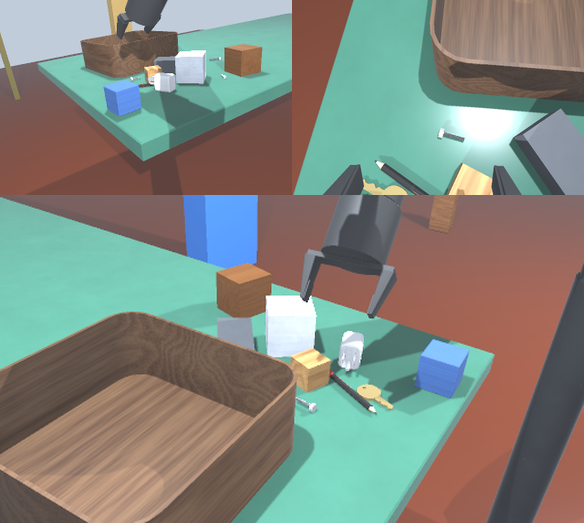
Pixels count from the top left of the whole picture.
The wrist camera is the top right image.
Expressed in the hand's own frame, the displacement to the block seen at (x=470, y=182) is 2.8 cm right, 6.0 cm down and 5.1 cm forward.
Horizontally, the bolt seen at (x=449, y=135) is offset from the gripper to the right.
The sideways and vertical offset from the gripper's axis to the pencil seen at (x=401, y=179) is 3.4 cm left and 7.6 cm down.
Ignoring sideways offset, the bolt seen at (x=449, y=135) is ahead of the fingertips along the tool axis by 9.8 cm.
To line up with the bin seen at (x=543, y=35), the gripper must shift right.
